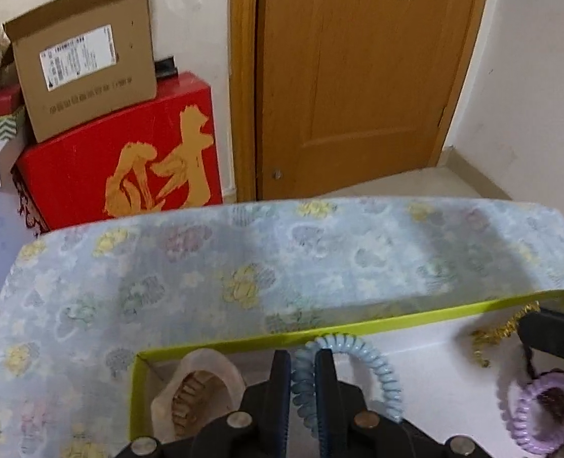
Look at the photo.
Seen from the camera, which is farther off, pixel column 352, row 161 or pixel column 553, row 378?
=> Pixel column 352, row 161.
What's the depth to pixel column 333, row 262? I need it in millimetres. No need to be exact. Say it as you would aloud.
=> Two hundred four millimetres.
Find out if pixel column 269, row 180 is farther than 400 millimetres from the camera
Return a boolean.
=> True
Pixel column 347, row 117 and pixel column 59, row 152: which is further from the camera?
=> Pixel column 347, row 117.
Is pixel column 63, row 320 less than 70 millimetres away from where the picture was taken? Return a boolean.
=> False
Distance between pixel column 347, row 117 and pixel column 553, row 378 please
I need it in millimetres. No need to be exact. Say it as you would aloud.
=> Nine hundred two millimetres.
